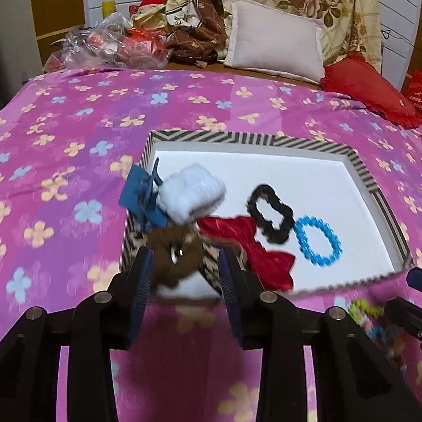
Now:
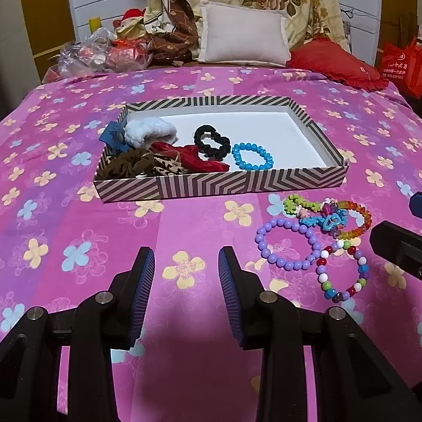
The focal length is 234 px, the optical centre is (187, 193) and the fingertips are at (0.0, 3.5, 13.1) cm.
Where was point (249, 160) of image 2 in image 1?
[316, 248]
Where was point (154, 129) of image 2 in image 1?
[203, 197]
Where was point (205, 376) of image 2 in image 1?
out of view
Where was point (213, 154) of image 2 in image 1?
[273, 233]
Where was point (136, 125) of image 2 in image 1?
[177, 189]
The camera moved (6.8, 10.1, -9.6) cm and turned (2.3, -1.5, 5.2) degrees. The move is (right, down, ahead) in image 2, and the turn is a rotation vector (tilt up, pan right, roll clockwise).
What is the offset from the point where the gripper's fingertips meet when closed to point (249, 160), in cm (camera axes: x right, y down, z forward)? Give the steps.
Same point in image 1: (316, 248)
Lens distortion: noticeable, but triangulation still works here
With the camera's turn undone = (316, 248) rotated by (-2.3, 1.5, -5.2) degrees = (330, 246)
Disparity in y = 246 - 160 = 86 px
Pixels from centre = 246 - 193 = 53 px
Depth = (focal length × move down - pixels from centre × move ahead) / disparity = (234 × 10.1 - 53 × (-9.6)) / 86 = (2363.4 - (-508.8)) / 86 = 2872.2 / 86 = 33.4 cm
Right of the camera ≈ 9.1 cm
Down from the camera ≈ -4.8 cm
From the fingertips = (right, down, depth) - fingertips = (9.1, -4.8, 33.4) - (0.0, 3.5, 13.1) = (9.1, -8.3, 20.3) cm
Between the fingers? no
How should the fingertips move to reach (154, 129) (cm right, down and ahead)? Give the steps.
Same point in image 1: (203, 197)
Lens distortion: small
With the camera's turn undone = (203, 197) rotated by (-2.3, 1.5, -5.2) degrees = (210, 205)
Disparity in y = 205 - 129 = 76 px
Pixels from centre = 205 - 193 = 12 px
Depth = (focal length × move down - pixels from centre × move ahead) / disparity = (234 × 10.1 - 12 × (-9.6)) / 76 = (2363.4 - (-115.2)) / 76 = 2478.6 / 76 = 32.6 cm
Right of the camera ≈ -4.7 cm
Down from the camera ≈ -9.1 cm
From the fingertips = (right, down, depth) - fingertips = (-4.7, -9.1, 32.6) - (0.0, 3.5, 13.1) = (-4.7, -12.6, 19.5) cm
Between the fingers? no
